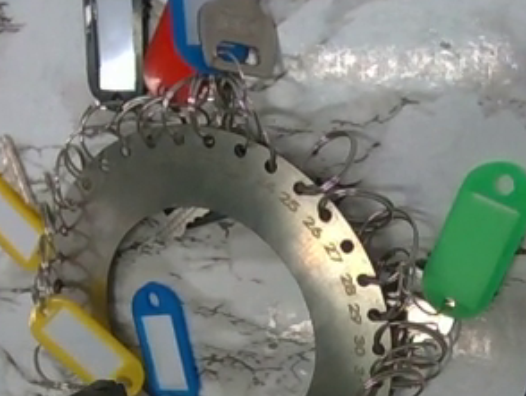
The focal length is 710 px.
Zoomed in at the top of this image and scrolling down, which of the blue tag at (160, 318) or the green tag at (494, 208) comes into view first?
The green tag
With a dark bar growing down from the image's top, would the blue tag at (160, 318) stay uncovered longer than the green tag at (494, 208)?
Yes
Cutting a strip off one side of this photo to lose the green tag at (494, 208) but keep the red tag at (163, 67), which side should I cut, left or right?
Right
